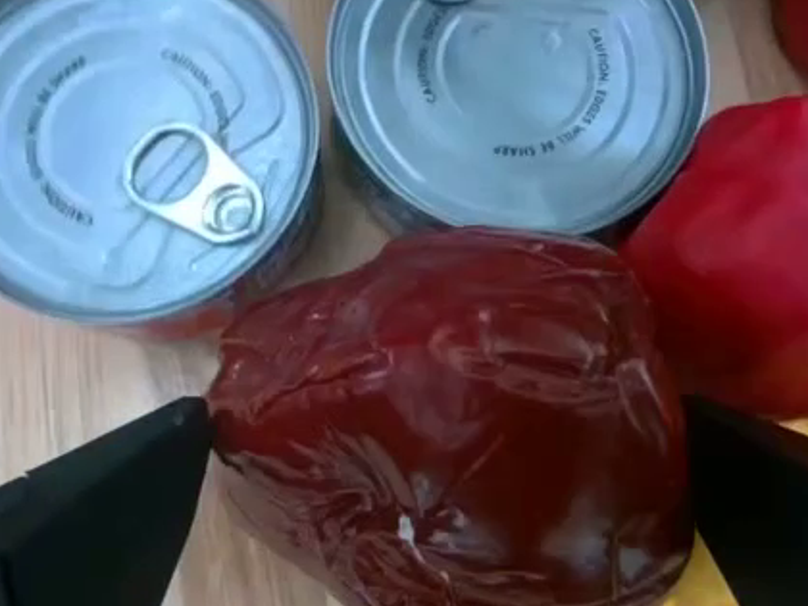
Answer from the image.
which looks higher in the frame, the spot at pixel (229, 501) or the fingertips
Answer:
The fingertips
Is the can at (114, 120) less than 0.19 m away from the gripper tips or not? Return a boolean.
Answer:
True
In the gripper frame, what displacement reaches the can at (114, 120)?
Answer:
Left: 0.070 m, up: 0.049 m and forward: 0.044 m
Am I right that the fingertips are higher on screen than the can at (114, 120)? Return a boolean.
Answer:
False
